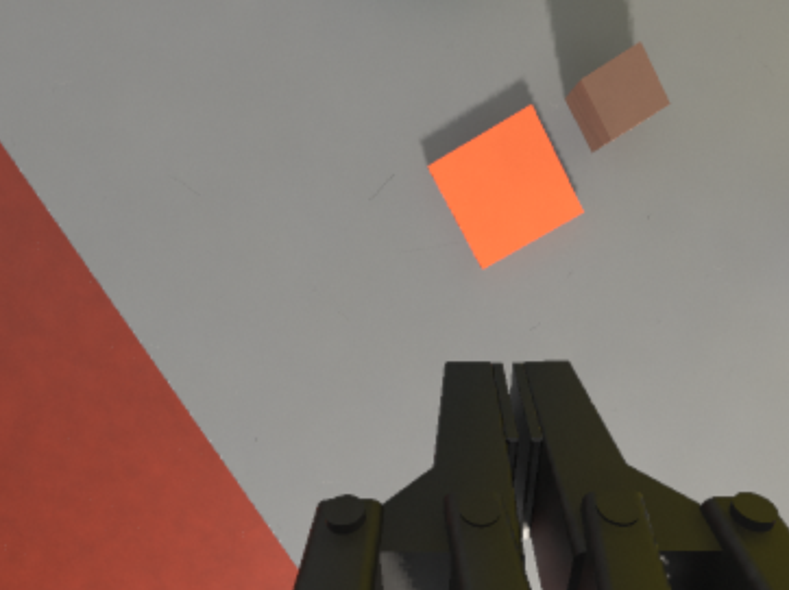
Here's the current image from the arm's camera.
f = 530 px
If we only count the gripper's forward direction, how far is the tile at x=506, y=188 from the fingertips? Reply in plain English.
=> Looking down the gripper's axis, the fingertips are behind the tile at x=506, y=188 by 23.3 cm.
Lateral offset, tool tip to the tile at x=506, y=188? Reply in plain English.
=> Relative to the jaws, the side-to-side position of the tile at x=506, y=188 is 2.9 cm to the right.
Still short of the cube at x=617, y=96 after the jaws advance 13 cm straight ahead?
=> Yep
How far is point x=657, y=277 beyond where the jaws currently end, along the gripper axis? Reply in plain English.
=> Along where the gripper points, the separation between its tips and point x=657, y=277 is 22.2 cm.
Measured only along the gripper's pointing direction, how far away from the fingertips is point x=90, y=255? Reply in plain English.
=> The approach-axis offset between the TCP and point x=90, y=255 is 22.7 cm.
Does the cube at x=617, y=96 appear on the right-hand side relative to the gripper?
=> Yep
